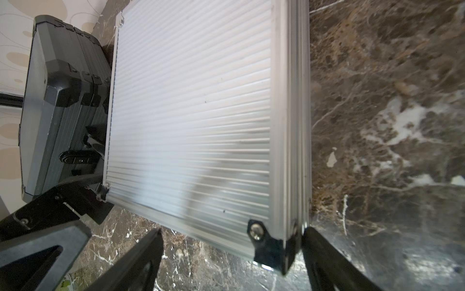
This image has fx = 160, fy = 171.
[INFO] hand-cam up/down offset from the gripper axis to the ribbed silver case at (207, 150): up by 37 mm
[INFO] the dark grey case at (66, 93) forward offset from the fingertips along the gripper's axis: 192 mm
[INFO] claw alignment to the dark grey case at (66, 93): left by 256 mm, then up by 42 mm
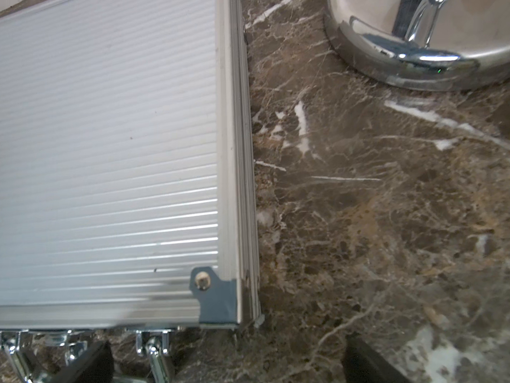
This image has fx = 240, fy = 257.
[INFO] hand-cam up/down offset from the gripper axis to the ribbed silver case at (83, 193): up by 44 mm
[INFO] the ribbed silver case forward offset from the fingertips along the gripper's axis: 46 mm
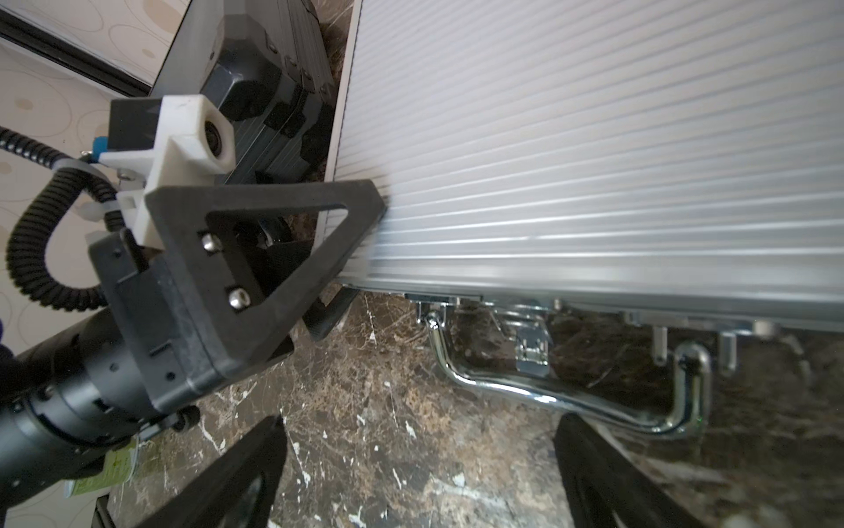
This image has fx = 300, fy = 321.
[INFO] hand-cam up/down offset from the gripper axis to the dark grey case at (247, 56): up by 115 mm
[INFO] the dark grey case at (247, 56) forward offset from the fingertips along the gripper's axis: 174 mm
